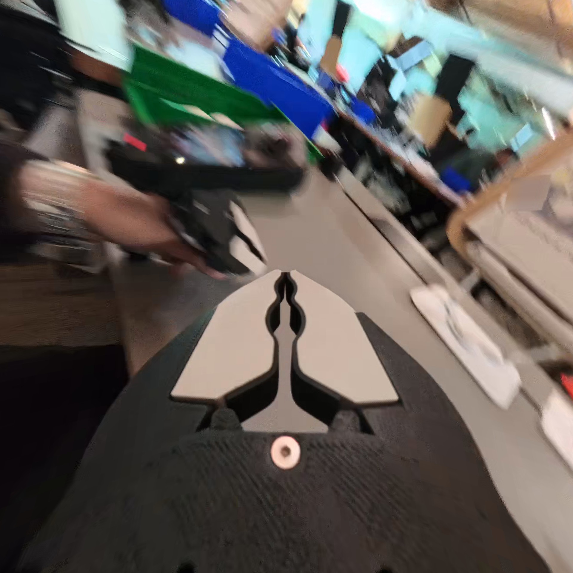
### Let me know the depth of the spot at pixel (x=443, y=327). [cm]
about 46.1 centimeters

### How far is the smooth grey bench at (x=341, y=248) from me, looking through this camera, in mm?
about 483 millimeters

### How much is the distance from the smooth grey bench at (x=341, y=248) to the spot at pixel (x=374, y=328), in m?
about 0.411 meters

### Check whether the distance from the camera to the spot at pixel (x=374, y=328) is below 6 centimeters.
no

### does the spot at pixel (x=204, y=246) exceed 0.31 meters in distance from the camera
no

